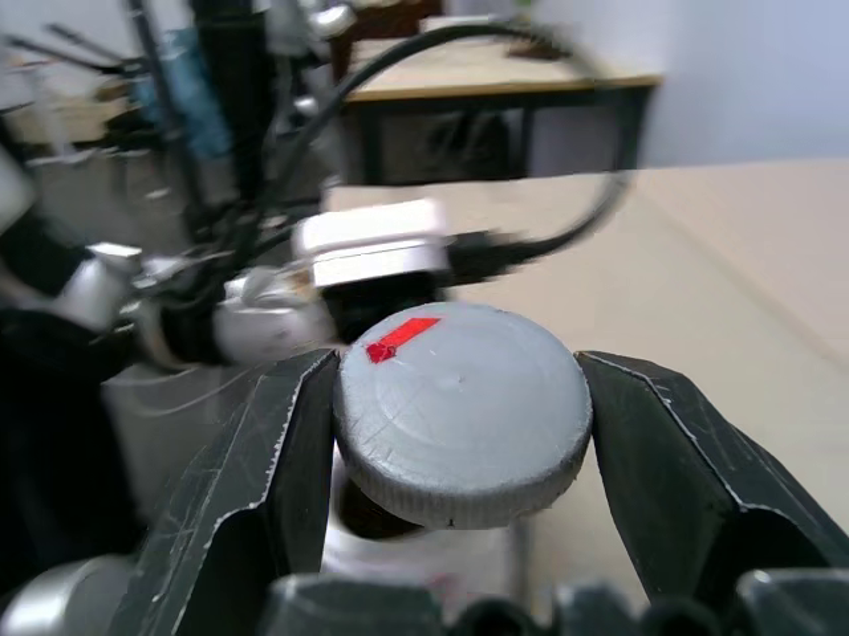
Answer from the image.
1. Report the depth value at the grey lid.
89 mm
2. Check whether the width of the grey lid is under 20 mm. Answer yes or no.
No
